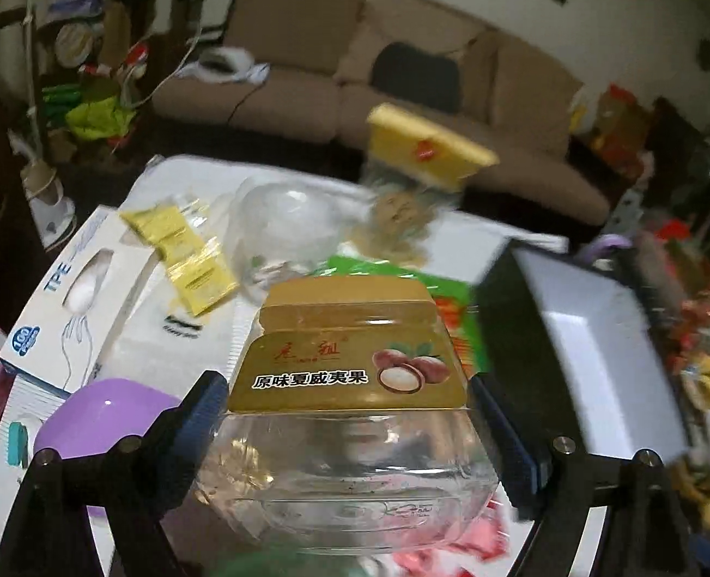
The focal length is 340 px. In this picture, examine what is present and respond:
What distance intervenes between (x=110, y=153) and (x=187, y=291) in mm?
874

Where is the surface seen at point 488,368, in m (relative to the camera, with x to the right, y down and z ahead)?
(0.159, 0.095, 0.373)

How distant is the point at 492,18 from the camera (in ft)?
3.86

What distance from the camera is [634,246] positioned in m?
0.49

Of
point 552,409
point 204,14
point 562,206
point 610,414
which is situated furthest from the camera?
point 562,206

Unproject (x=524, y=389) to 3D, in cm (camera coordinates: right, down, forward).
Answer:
(17.9, 10.7, 31.3)

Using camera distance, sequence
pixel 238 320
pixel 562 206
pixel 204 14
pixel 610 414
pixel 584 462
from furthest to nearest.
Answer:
1. pixel 562 206
2. pixel 204 14
3. pixel 610 414
4. pixel 238 320
5. pixel 584 462

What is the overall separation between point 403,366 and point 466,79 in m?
1.50

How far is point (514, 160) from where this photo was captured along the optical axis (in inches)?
40.96

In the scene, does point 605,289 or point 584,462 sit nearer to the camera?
point 584,462

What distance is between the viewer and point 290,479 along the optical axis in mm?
81

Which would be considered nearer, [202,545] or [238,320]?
[202,545]

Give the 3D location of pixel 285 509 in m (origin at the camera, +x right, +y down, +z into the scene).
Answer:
(-0.020, 0.064, 0.081)

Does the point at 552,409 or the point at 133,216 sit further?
the point at 133,216

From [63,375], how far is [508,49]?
1719 millimetres

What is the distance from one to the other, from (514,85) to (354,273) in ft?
4.59

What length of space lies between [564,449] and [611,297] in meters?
0.56

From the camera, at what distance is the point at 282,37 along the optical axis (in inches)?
35.18

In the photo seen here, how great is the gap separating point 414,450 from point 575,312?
0.57 meters

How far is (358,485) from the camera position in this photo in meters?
0.08

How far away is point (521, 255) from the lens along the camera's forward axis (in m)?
0.40

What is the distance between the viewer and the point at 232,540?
18.9 centimetres

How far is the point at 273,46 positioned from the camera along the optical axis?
2.980 ft
